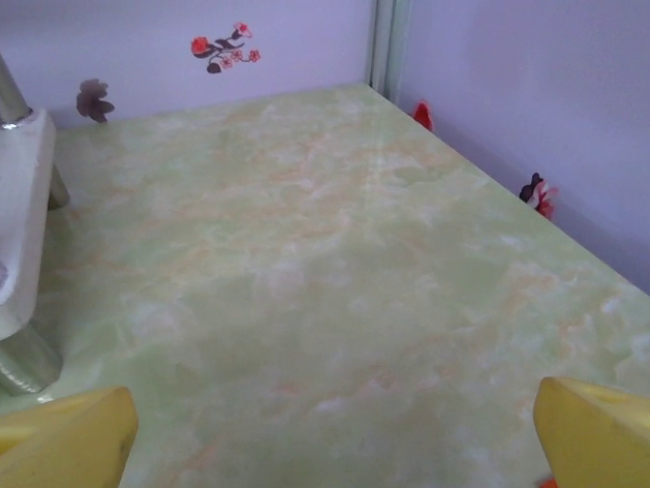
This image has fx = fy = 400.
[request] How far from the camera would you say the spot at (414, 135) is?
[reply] 39.4 centimetres
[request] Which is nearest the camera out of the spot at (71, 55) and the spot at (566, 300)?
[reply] the spot at (566, 300)
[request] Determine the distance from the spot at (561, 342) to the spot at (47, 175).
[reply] 30.6 centimetres
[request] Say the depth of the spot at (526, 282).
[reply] 25.1 centimetres
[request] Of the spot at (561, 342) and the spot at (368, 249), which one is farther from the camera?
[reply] the spot at (368, 249)
